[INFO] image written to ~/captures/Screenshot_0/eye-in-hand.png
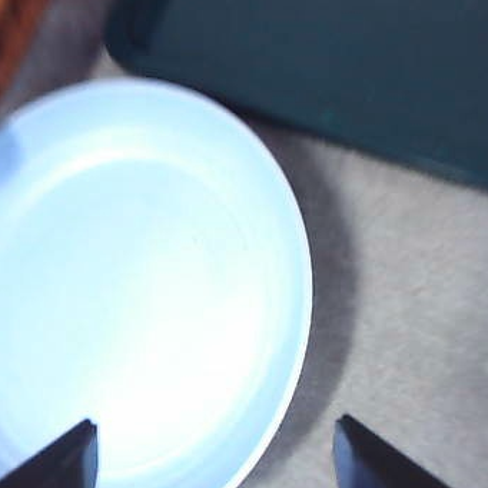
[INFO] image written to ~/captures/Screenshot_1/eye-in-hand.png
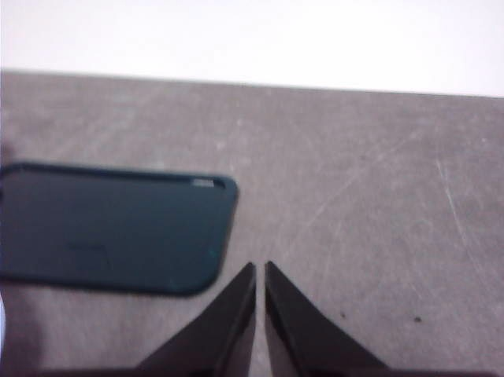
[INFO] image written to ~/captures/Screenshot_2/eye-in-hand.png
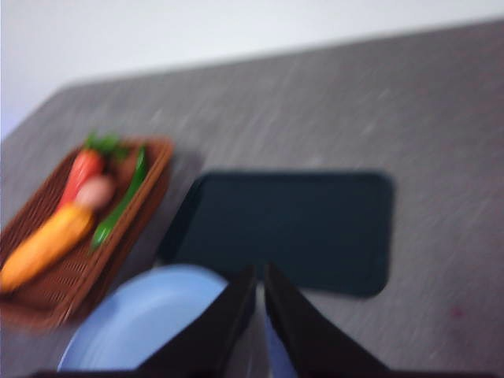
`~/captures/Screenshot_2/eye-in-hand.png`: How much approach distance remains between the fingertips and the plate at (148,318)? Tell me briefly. Close to 8.1 inches.
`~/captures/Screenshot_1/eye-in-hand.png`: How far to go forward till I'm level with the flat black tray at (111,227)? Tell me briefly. 7.2 inches or so.
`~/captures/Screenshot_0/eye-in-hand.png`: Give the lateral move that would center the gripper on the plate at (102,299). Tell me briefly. It's 2.0 inches to the left.
